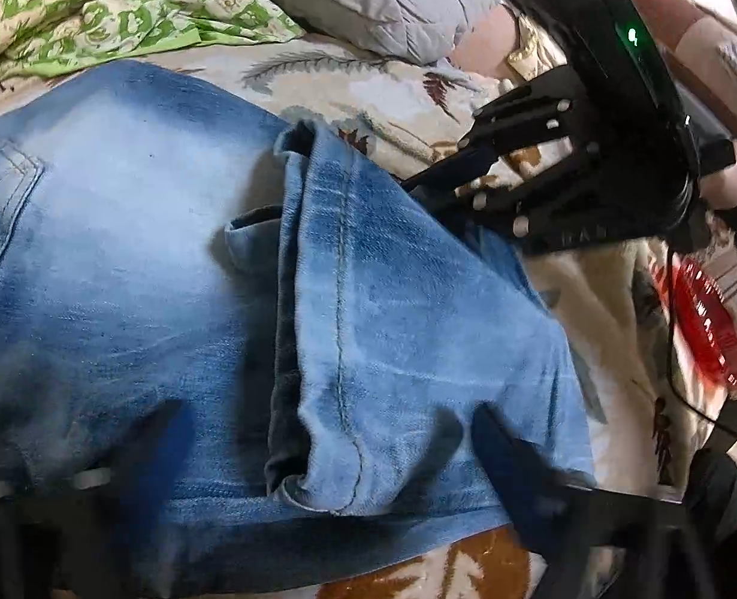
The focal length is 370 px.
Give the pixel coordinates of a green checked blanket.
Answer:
(1,0)

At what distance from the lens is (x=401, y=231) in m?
0.128

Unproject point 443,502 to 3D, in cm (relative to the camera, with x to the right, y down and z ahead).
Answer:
(2.7, 6.8, 11.0)

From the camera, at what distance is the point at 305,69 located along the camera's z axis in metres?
0.326

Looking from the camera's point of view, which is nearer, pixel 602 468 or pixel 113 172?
pixel 113 172

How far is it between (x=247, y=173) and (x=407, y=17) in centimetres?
37.0

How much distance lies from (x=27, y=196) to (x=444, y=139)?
0.343 metres

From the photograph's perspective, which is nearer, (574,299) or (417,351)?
(417,351)

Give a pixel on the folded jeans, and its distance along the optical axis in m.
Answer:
(103, 275), 0.105 m

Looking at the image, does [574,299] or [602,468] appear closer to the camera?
[602,468]

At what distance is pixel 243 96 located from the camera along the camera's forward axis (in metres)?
0.260

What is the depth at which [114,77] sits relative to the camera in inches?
5.02

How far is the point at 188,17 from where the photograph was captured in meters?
0.286

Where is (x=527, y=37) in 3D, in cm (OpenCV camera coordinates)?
(33.5, -51.9, 55.0)

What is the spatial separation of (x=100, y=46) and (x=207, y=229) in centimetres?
29.3

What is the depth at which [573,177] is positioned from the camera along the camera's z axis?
13.7 cm

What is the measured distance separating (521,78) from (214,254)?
763 mm

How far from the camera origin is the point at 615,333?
261 millimetres

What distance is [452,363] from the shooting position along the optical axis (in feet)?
0.421
